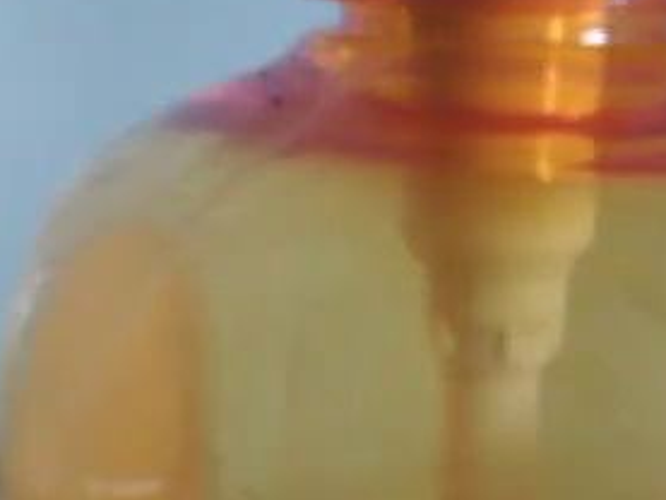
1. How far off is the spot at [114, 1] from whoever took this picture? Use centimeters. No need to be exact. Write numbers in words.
Seventy-one centimetres.
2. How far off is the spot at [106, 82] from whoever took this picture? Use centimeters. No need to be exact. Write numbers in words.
Seventy-three centimetres.
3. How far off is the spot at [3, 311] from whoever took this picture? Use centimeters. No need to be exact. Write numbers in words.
Eighty-seven centimetres.
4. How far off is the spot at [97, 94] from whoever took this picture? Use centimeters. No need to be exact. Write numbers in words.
Seventy-four centimetres.
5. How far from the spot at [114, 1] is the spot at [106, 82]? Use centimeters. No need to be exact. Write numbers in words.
Five centimetres.
